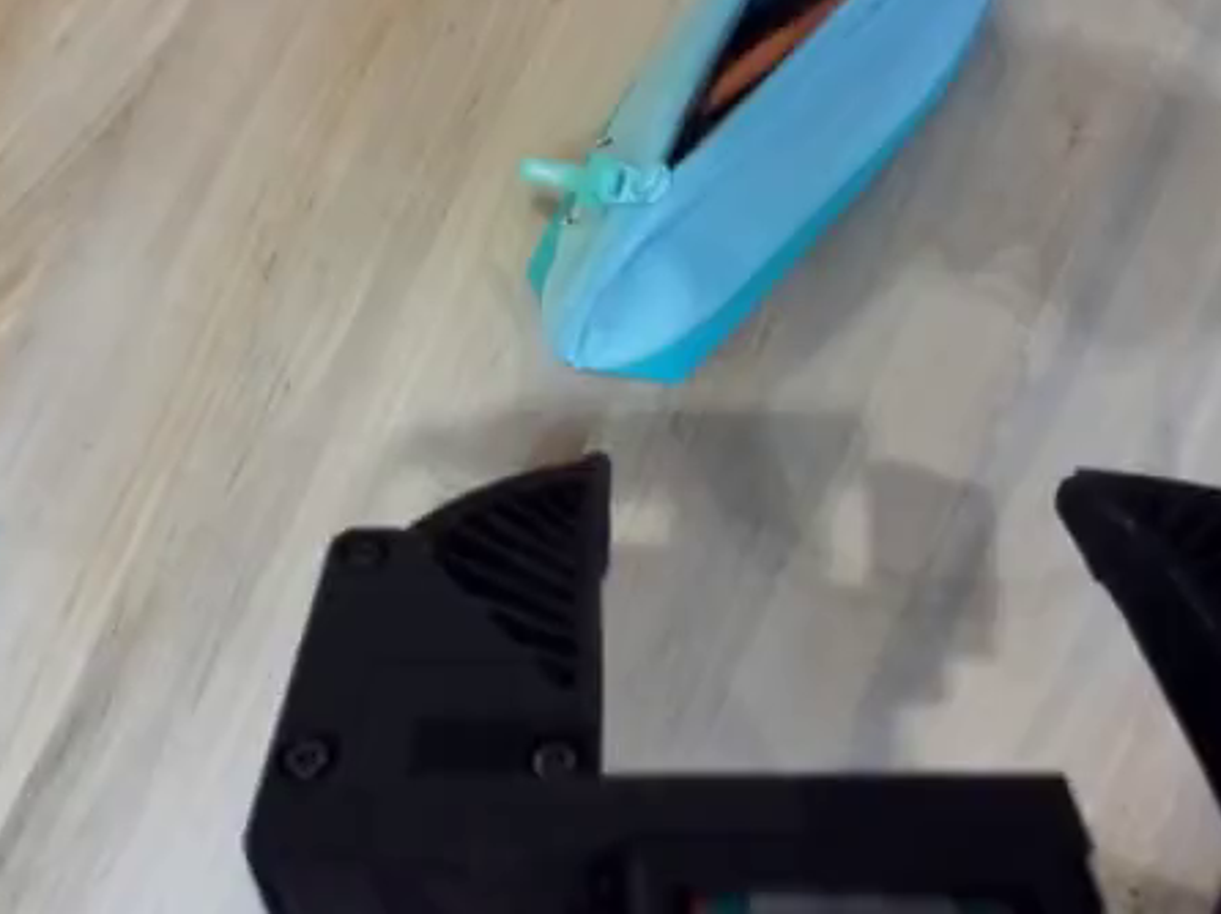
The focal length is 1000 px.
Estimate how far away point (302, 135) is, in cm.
40.5
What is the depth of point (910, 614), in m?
0.381
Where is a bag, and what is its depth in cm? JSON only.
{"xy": [798, 162], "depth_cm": 32.4}
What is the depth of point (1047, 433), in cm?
38.7
